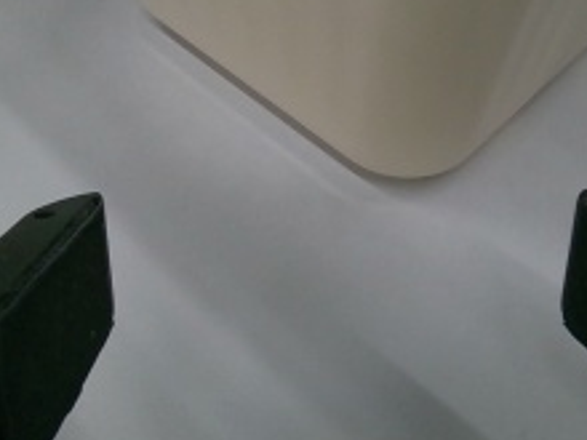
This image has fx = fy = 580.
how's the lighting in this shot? it's fairly dim and soft, with faint shadows across the pale surface.
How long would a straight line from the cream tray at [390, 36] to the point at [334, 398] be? 79 millimeters.
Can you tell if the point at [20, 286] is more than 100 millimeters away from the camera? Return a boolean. False
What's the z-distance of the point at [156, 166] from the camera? 164 millimeters.
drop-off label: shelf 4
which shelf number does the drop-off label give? the label says shelf 4.
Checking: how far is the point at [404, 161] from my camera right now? 151 millimeters.
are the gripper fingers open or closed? they're open, with a wide gap between them.
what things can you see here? a cream rounded-corner object, two dark gripper fingers, a pale surface
